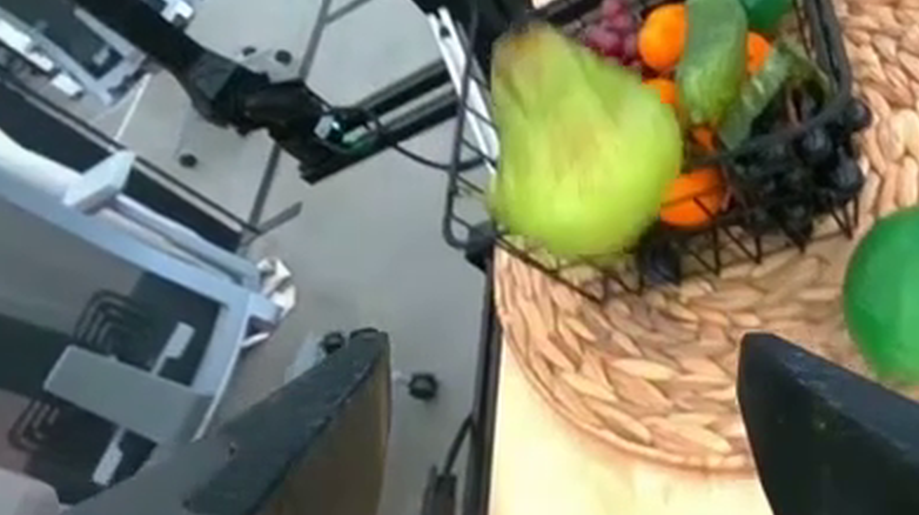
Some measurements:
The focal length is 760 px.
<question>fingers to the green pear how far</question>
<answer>Approximately 0.17 metres</answer>
